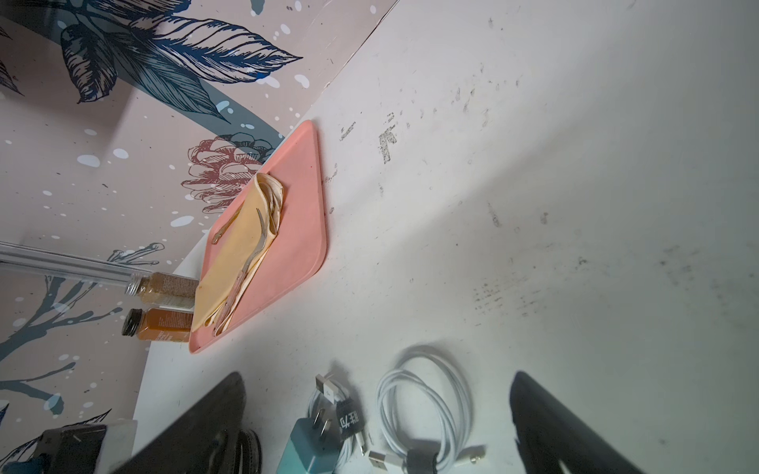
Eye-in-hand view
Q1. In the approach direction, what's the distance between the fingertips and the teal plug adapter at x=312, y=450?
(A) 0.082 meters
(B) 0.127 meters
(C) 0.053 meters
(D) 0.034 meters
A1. (C)

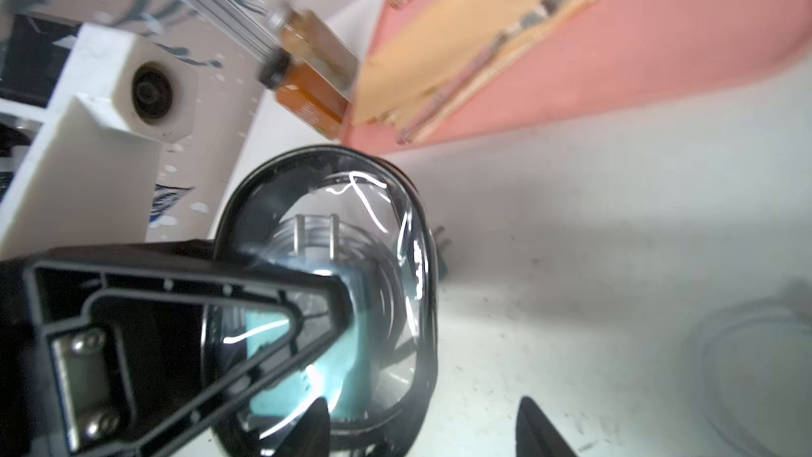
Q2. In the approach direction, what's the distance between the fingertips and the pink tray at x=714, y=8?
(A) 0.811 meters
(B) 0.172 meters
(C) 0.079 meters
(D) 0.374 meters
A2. (B)

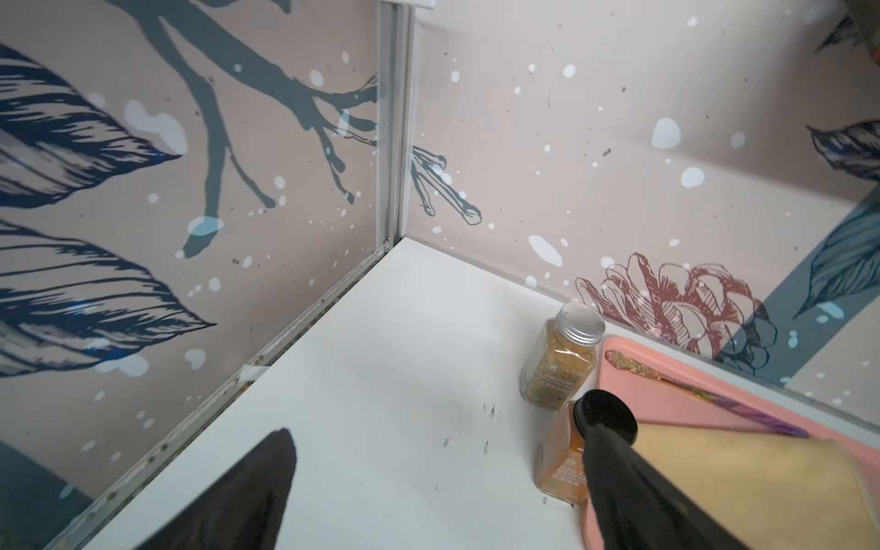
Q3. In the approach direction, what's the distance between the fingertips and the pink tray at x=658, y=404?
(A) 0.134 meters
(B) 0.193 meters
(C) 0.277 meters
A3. (B)

